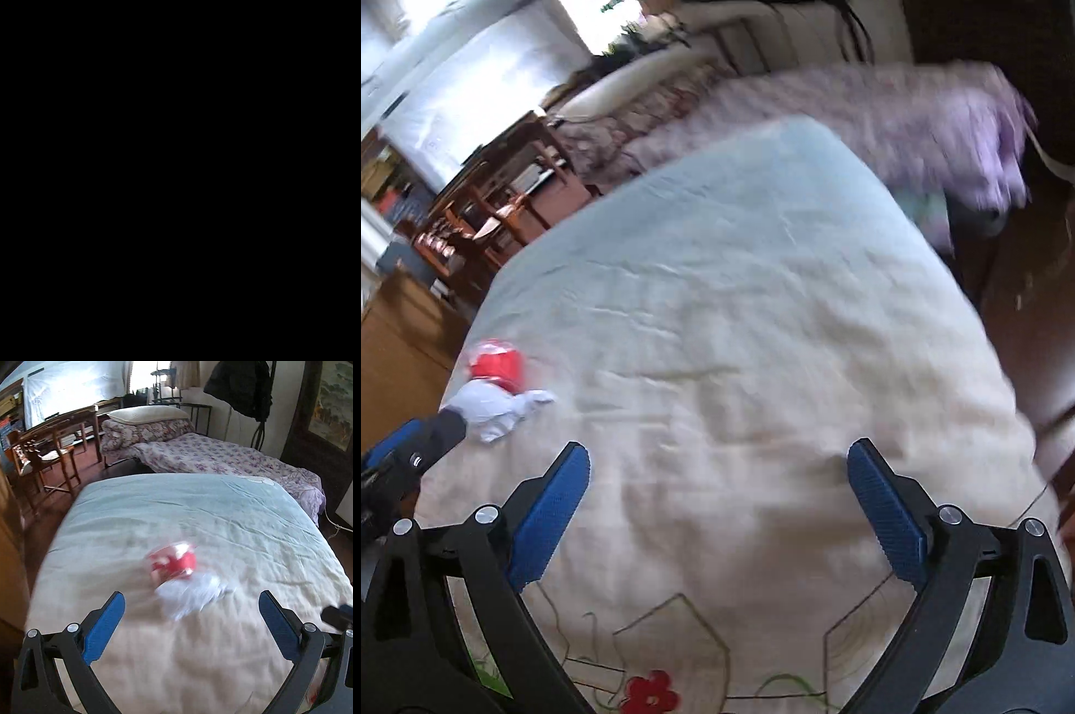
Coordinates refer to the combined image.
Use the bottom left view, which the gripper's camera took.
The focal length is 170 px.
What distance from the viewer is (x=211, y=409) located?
1.35m

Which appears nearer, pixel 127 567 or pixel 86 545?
pixel 127 567

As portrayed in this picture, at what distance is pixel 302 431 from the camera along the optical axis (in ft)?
2.50

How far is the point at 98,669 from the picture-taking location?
105mm

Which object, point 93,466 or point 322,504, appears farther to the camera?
point 93,466

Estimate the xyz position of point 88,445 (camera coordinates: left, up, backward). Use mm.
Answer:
(1582, 1627, -2343)

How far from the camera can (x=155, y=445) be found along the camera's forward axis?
1.02 metres

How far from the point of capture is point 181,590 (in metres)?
0.14

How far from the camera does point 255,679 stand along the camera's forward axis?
0.10 m

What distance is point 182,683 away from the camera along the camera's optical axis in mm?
101

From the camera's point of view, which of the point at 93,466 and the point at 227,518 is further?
the point at 93,466

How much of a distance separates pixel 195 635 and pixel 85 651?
10.6 cm

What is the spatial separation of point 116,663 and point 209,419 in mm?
1969

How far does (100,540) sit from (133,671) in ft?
0.54

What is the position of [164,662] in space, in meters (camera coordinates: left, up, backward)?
(0.014, -0.107, -0.116)

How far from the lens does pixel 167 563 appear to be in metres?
0.14

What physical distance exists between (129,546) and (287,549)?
0.717 ft
